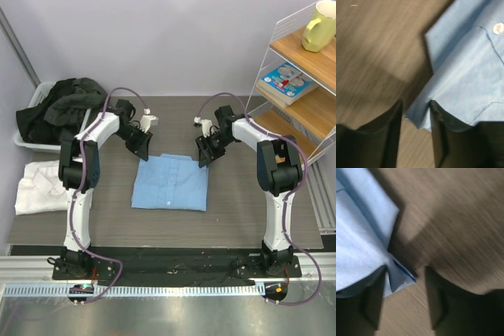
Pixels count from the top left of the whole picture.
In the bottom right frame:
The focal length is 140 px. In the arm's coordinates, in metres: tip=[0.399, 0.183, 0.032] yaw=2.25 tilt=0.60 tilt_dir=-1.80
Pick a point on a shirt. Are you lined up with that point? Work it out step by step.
Shirt: at (344, 231)
Where the gripper would land if it went straight down: (410, 262)
Offset right in the image ~ -0.075 m
Offset up in the image ~ 0.035 m
Image right, in the arm's axes = (cos(yaw), sin(yaw)) = (cos(2.25), sin(2.25)) = (-0.628, 0.778)
Image up, in the arm's axes = (-sin(yaw), cos(yaw)) = (-0.778, -0.628)
Move = offset right * image right + offset up * image up = -0.075 * (-0.628, 0.778) + 0.035 * (-0.778, -0.628) = (0.020, -0.080) m
New position = tip + move = (0.399, 0.183) + (0.020, -0.080) = (0.419, 0.103) m
Length of the move = sqrt(0.020**2 + (-0.080)**2) = 0.082 m
Lined up (within 0.02 m)? 0.082 >= 0.02, so no
